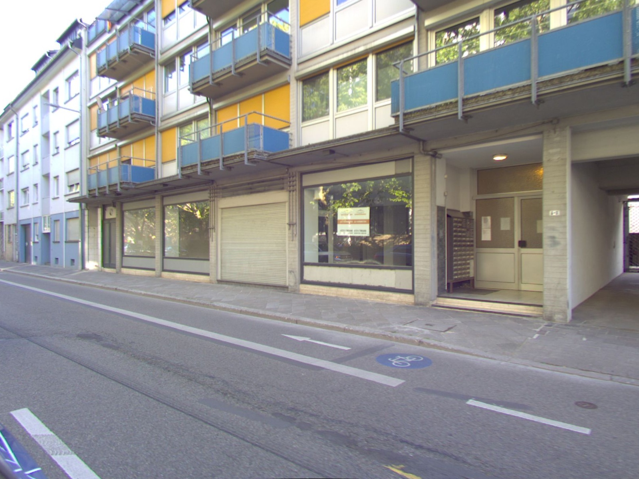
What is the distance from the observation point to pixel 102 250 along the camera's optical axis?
20535mm

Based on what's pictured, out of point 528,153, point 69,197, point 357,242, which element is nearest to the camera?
point 528,153

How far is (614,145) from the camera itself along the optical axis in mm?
6977

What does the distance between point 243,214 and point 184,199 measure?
145 inches

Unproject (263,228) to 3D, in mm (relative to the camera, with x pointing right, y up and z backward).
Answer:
(-1741, 317, -12349)

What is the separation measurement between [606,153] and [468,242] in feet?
12.7

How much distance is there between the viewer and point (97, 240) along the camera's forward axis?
22118 millimetres

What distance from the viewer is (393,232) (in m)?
15.2

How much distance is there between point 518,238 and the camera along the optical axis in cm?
974

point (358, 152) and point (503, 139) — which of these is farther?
point (358, 152)

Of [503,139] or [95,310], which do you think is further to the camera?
[95,310]

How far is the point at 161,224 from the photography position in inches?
653

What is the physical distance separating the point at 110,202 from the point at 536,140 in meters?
19.0

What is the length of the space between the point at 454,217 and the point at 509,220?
1789mm

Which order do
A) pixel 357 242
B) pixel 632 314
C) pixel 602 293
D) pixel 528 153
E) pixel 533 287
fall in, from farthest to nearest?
pixel 357 242, pixel 602 293, pixel 533 287, pixel 528 153, pixel 632 314

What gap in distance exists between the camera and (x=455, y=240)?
9175mm

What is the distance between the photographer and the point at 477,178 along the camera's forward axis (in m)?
10.4

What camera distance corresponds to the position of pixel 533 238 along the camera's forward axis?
9572 mm

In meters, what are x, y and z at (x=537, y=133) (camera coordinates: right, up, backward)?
(4.09, 1.94, -7.50)

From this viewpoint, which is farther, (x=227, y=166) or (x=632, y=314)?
(x=227, y=166)

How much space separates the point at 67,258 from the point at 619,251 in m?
28.0

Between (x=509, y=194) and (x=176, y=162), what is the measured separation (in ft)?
39.7

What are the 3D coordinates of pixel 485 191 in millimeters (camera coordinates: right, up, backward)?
(4266, 1205, -10291)
